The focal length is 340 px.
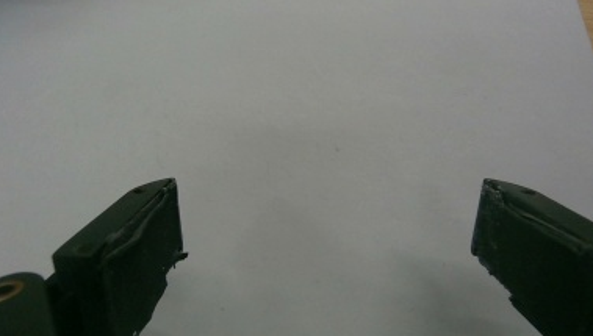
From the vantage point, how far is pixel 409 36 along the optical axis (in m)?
0.196

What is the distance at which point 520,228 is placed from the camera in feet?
0.245

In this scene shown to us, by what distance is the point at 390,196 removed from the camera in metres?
0.137

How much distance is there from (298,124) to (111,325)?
11.7 cm

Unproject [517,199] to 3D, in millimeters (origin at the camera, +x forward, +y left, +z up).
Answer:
(78, -51, -7)

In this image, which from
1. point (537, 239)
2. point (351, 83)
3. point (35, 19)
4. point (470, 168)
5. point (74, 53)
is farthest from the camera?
point (35, 19)

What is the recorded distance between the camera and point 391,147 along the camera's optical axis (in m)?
0.151

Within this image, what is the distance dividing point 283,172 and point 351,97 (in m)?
0.055

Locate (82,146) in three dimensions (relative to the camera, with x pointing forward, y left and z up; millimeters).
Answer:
(160, 101, 10)

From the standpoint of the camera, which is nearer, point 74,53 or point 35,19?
point 74,53

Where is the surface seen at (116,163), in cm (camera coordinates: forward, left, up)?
(15.3, 8.1, 0.2)

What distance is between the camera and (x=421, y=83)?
17.3cm

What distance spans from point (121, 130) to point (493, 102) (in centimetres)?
18.0

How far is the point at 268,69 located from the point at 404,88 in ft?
0.236

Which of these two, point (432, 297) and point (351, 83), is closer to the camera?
point (432, 297)

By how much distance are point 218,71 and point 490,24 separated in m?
0.160

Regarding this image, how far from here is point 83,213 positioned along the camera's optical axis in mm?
138

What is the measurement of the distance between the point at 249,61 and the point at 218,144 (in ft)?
0.196

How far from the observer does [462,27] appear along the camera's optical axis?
0.651 ft

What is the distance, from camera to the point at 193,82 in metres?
0.182

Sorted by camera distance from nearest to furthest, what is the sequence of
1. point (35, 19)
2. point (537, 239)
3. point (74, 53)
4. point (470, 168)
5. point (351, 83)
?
point (537, 239) < point (470, 168) < point (351, 83) < point (74, 53) < point (35, 19)

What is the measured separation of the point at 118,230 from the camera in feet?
0.219

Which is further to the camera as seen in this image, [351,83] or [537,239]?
[351,83]
